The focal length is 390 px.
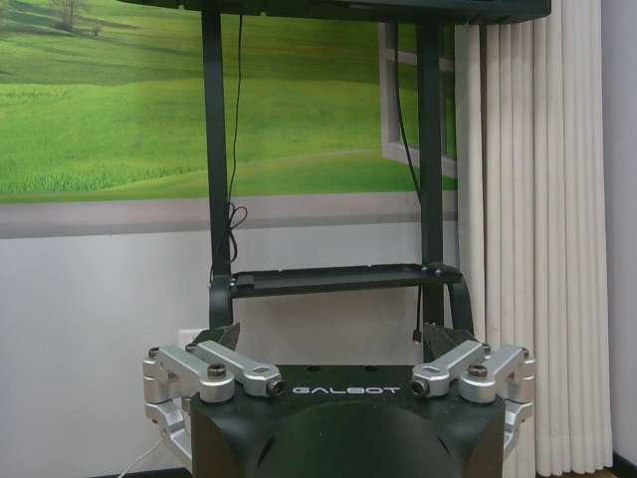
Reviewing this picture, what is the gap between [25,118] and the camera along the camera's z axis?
36.99 inches

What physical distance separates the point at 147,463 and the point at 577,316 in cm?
119.4

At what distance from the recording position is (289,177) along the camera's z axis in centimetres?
103.1

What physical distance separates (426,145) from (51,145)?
925 mm

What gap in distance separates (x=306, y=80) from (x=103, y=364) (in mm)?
909

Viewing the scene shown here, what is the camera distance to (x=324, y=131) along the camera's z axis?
1.037 metres

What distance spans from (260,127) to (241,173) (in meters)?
0.129

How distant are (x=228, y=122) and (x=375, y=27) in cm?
47.1

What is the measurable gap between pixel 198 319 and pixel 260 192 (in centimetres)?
37.0

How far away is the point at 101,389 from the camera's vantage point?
1002 mm

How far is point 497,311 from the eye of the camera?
975mm

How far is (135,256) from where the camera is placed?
3.258 ft

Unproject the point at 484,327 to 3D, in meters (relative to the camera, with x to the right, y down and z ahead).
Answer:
(0.431, 0.215, 0.982)

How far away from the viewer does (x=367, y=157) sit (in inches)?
41.57

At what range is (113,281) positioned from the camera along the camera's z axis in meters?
0.990

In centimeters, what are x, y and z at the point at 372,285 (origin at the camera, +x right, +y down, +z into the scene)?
(11.7, 8.5, 77.4)

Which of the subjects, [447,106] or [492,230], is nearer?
[492,230]

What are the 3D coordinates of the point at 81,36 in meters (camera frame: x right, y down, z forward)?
(-0.570, -0.504, 0.946)

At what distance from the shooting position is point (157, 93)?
3.203 ft
